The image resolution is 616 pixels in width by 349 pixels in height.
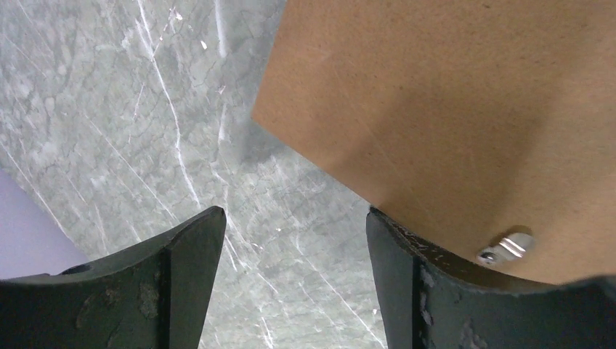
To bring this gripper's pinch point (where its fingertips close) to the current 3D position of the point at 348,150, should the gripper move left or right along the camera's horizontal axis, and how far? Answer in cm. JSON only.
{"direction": "right", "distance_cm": 2.3}

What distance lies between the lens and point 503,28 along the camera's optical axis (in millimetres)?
87

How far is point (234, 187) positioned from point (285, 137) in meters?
0.055

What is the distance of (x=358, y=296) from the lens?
0.186 m

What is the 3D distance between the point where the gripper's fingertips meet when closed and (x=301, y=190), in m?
0.016

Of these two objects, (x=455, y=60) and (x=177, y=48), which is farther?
(x=177, y=48)

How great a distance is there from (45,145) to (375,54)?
10.77 inches

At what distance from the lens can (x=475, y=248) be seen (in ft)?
0.394

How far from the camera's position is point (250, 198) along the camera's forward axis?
0.596 ft

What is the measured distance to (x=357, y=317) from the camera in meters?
0.197

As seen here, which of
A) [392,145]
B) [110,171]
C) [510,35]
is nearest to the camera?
[510,35]

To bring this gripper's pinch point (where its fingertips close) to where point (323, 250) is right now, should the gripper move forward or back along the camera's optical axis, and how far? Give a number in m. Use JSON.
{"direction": "forward", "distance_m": 0.029}

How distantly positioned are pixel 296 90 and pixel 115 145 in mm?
149

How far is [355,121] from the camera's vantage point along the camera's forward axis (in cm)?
12.2

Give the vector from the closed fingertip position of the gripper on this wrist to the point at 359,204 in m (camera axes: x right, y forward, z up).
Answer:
(0.031, 0.002, 0.004)

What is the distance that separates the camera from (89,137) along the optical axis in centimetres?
21.7

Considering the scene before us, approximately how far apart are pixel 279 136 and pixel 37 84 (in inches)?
7.36

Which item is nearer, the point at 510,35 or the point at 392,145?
the point at 510,35

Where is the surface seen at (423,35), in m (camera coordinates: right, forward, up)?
(0.036, 0.097, 0.044)

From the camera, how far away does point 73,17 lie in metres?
0.166

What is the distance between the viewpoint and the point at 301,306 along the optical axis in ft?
0.708

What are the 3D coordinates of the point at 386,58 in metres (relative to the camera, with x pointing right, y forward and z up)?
(0.027, 0.105, 0.040)

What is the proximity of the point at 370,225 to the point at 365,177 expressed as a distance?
0.073ft

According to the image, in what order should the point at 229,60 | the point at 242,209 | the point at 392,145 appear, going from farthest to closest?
the point at 242,209 > the point at 229,60 > the point at 392,145

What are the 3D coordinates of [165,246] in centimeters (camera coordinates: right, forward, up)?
(-4.2, 9.3, -2.1)

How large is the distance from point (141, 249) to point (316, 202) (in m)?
0.089
